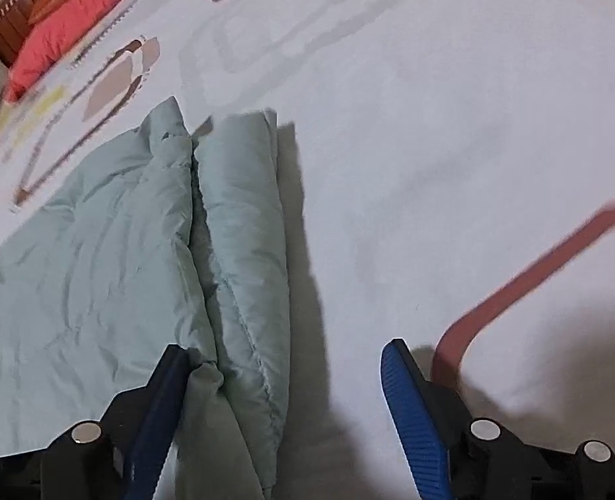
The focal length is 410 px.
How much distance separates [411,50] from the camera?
20.4 cm

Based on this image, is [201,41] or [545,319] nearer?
[545,319]

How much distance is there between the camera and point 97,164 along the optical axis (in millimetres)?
243

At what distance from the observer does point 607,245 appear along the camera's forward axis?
11.3 centimetres

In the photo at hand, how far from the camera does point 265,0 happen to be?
348 mm

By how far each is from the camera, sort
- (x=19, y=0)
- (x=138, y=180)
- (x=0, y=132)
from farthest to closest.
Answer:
(x=19, y=0), (x=0, y=132), (x=138, y=180)

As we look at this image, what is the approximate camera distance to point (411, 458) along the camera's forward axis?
8.5 cm

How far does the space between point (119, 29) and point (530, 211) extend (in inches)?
32.91

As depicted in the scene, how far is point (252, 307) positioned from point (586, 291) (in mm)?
115

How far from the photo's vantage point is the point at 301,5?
30.1cm

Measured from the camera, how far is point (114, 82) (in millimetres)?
456

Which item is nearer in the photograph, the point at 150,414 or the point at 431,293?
the point at 150,414

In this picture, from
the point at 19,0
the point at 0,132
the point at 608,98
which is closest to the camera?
the point at 608,98

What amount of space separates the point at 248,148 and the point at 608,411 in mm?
176

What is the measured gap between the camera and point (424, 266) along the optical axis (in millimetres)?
143

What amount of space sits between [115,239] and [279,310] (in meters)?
0.106

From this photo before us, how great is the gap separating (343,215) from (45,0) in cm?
154.3

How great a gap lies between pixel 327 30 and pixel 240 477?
27.1 cm

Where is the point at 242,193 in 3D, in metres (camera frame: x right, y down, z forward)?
(-0.027, -0.024, 0.167)

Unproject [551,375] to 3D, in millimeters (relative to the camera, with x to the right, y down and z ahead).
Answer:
(76, 38, 104)

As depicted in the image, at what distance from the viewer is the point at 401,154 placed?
0.173 meters

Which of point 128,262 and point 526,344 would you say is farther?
point 128,262

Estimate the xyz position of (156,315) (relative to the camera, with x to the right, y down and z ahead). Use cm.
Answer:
(-5.7, 2.5, 14.5)
